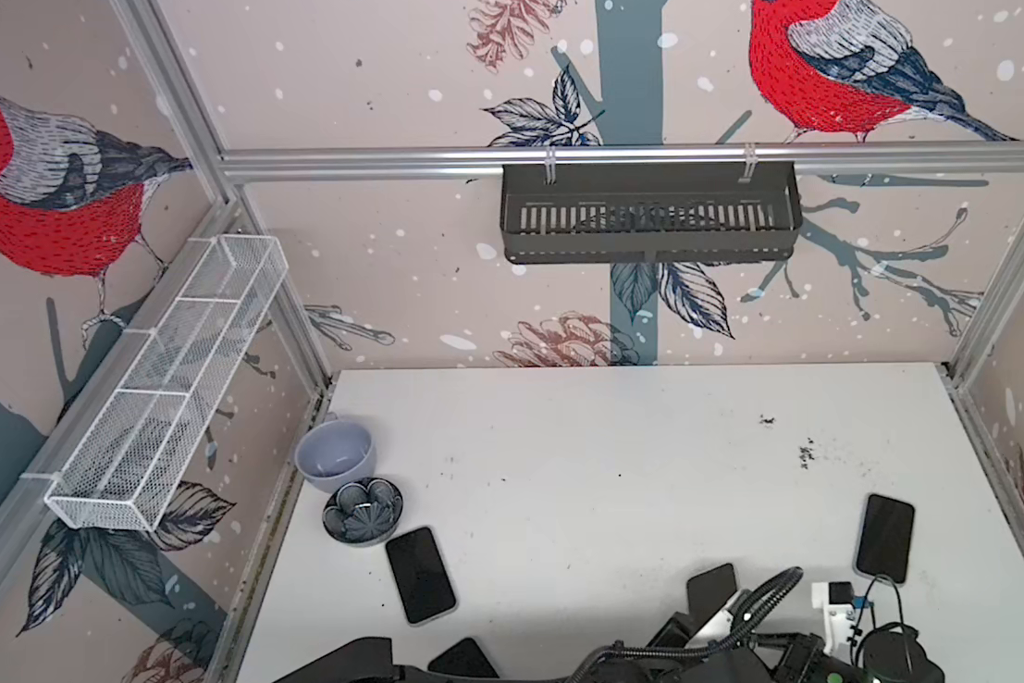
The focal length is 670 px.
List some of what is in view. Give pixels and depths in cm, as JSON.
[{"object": "black phone", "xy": [426, 590], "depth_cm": 95.8}, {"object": "black phone right side", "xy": [884, 542], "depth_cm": 98.8}, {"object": "black phone", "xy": [464, 656], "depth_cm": 89.4}]
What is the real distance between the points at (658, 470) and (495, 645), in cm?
37.7
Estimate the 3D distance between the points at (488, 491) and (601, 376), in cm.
33.4
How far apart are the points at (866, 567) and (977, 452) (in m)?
0.34
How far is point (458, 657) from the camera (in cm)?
88.8
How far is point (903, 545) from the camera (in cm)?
99.6
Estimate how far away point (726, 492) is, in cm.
107.6
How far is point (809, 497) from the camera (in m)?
1.08
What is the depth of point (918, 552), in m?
1.00
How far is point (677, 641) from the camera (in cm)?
70.2
